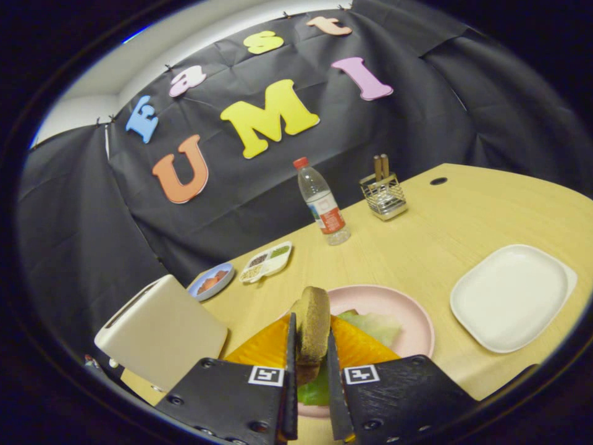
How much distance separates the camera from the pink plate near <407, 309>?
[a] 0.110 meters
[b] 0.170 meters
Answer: b
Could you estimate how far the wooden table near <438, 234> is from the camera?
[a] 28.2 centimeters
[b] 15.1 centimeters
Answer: a
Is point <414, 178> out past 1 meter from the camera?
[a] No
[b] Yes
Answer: a
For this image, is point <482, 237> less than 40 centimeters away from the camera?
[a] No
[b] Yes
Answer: b
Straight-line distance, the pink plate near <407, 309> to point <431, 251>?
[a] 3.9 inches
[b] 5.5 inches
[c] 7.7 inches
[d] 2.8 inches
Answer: b
